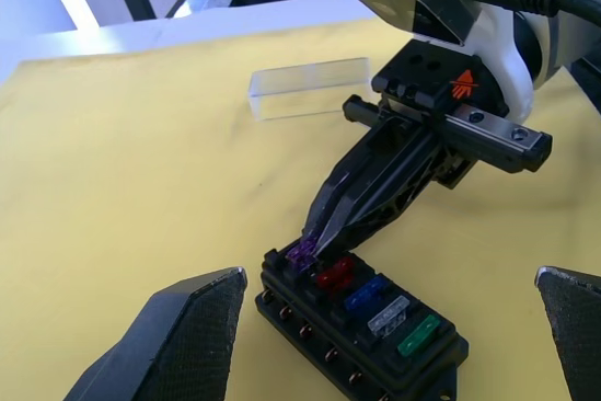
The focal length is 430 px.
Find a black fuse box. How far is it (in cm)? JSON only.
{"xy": [392, 365], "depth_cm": 15.7}
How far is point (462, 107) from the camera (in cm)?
17.0
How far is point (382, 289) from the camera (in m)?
0.180
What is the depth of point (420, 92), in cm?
17.2
